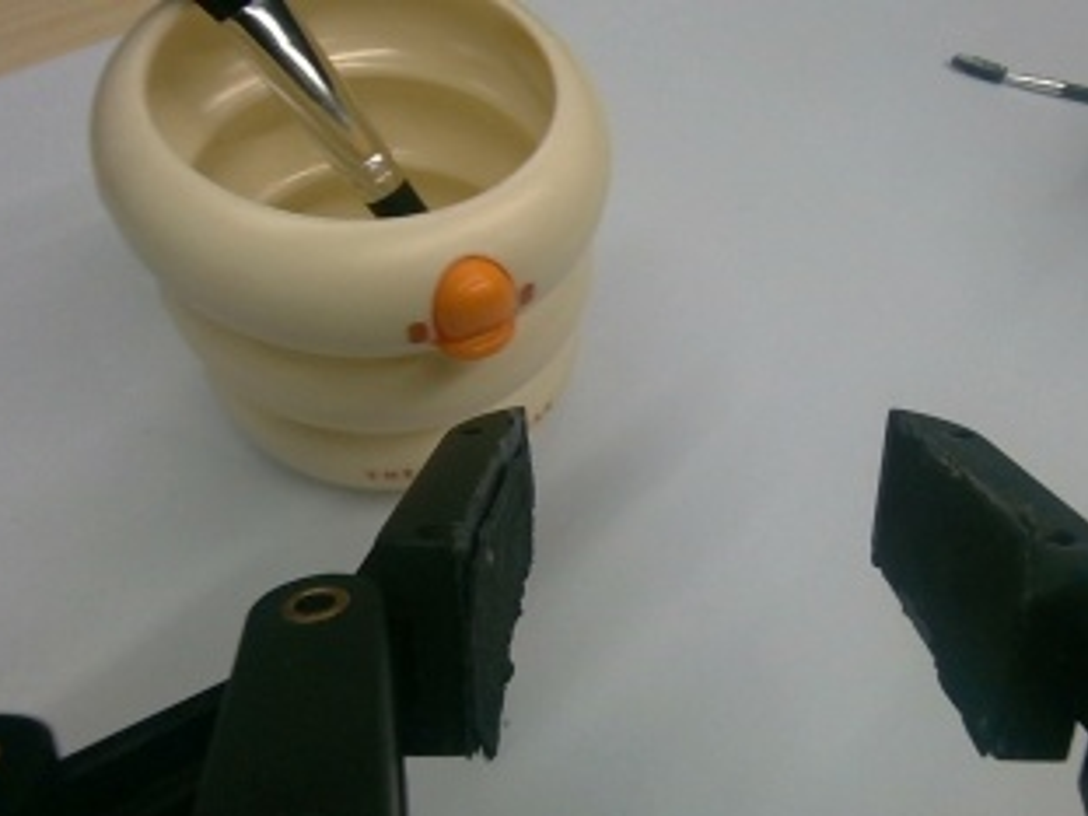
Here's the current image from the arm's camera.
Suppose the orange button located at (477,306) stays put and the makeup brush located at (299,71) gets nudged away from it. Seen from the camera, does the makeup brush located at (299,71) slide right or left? Left
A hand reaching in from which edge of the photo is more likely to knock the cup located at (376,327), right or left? Left
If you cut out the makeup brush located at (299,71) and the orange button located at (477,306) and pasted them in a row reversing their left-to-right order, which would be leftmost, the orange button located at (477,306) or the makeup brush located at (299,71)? The orange button
